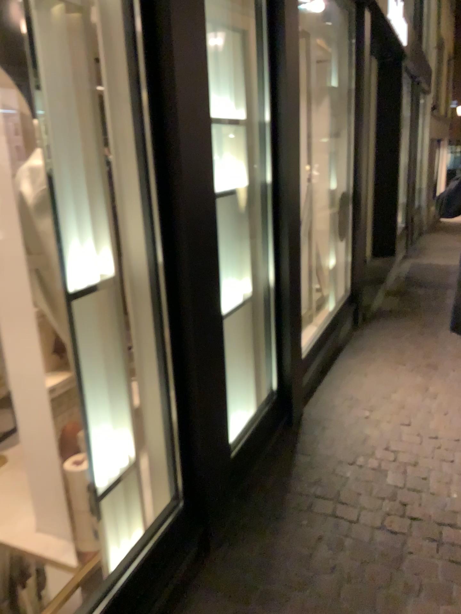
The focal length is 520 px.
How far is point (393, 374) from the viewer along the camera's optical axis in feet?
11.7

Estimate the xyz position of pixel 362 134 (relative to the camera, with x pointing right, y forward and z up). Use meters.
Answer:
(1.21, 4.70, 1.51)

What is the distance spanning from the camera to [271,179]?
245cm

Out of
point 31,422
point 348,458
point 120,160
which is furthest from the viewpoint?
point 348,458

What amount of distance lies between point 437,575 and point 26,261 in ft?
6.16

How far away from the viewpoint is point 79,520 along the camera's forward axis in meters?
2.19

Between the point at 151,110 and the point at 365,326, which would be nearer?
the point at 151,110

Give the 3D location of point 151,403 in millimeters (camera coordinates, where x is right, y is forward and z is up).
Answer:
(-273, 1804, -359)

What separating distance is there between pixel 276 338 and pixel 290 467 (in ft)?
2.11

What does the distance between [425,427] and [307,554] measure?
4.05 ft

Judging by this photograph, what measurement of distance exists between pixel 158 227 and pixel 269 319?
1208 mm

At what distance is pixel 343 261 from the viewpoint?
457cm

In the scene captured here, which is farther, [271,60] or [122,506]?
[271,60]

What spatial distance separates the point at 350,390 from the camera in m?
3.29

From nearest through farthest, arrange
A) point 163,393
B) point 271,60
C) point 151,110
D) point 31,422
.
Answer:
point 151,110 → point 163,393 → point 31,422 → point 271,60

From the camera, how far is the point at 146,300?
1668mm

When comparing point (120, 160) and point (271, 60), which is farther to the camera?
point (271, 60)

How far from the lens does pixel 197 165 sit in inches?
63.0

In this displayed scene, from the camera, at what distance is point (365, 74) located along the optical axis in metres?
4.43

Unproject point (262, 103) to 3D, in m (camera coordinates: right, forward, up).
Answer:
(0.15, 2.34, 0.89)

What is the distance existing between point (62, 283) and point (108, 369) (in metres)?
0.34

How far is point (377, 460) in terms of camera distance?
2480mm

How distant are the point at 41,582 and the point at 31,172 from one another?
4.87ft
